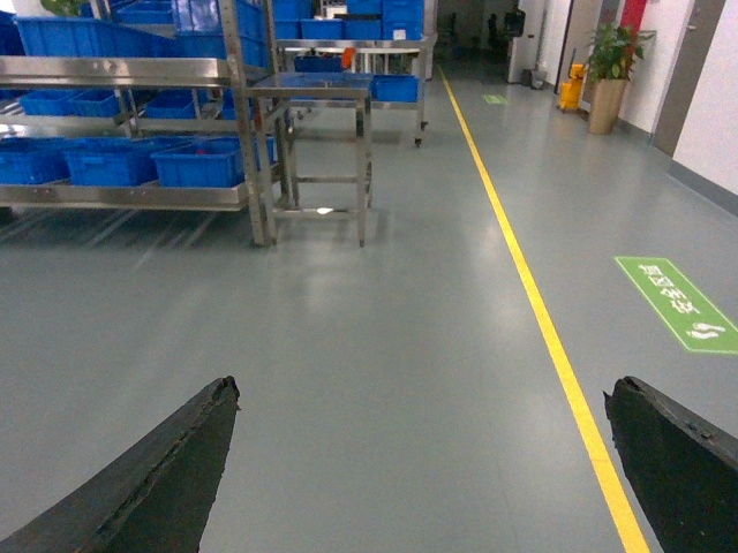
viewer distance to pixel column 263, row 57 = 2.6 m.
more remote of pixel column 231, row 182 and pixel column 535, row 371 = Pixel column 231, row 182.
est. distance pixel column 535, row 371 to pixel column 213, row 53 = 2.1 m.
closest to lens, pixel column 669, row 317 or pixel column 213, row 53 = Pixel column 669, row 317.
